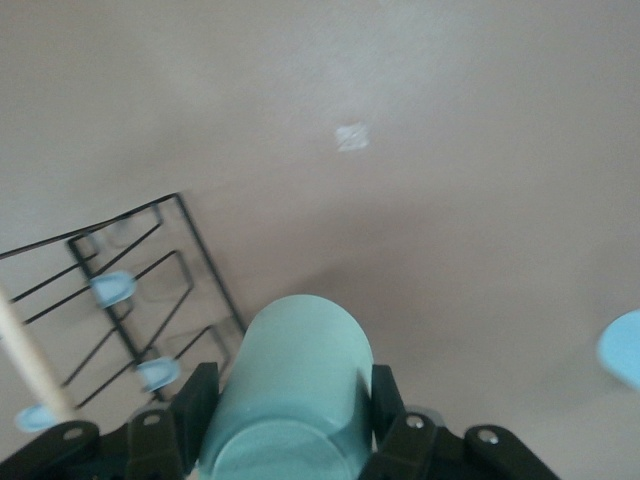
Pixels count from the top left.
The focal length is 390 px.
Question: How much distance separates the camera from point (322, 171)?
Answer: ~374mm

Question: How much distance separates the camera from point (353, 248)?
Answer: ~390mm

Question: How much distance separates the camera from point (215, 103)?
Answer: ~364mm

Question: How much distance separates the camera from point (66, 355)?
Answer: ~438mm

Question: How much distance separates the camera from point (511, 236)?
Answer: ~379mm

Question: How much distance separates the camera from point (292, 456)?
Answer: ~118mm

